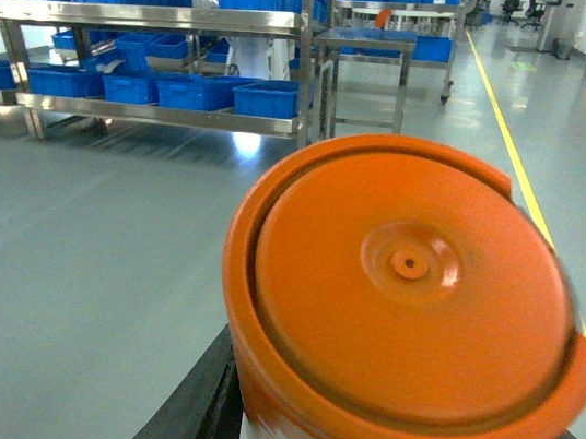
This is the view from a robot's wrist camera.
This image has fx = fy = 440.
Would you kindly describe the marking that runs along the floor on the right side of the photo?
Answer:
It is a long, straight yellow line.
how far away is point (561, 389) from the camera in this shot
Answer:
6.1 centimeters.
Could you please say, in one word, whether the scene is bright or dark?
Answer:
Bright
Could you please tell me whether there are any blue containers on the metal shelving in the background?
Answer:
Yes, there are several.
